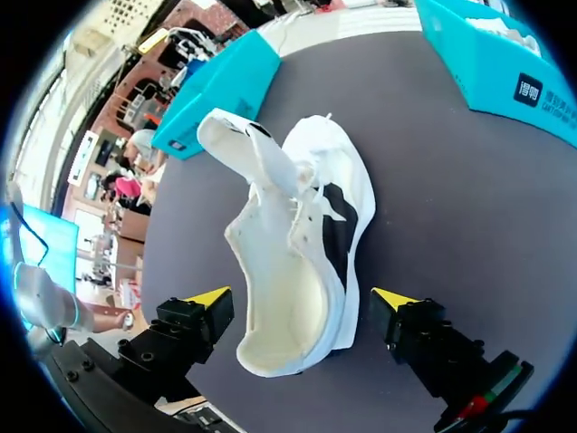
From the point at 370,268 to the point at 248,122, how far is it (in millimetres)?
182

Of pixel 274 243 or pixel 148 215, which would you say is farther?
pixel 148 215

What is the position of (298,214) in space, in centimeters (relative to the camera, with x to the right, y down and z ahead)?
(0.7, -0.2, 13.0)

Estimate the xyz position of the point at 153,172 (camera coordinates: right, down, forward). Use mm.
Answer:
(-1345, -441, 1513)

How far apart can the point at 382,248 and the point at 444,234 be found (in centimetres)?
7.3

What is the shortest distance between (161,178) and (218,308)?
829 mm

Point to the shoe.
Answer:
(298,262)

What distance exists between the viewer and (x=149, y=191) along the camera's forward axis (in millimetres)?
1504

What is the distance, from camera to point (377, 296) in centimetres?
9.1

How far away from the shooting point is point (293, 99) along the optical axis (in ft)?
1.10

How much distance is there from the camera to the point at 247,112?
356mm

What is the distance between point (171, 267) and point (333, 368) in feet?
1.52

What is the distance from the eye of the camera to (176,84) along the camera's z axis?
2308 mm

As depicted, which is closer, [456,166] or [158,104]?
[456,166]

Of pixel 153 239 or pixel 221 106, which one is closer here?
pixel 221 106

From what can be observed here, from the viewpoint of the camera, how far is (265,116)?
366 mm

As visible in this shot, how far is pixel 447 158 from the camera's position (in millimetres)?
162

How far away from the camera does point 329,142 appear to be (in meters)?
0.18
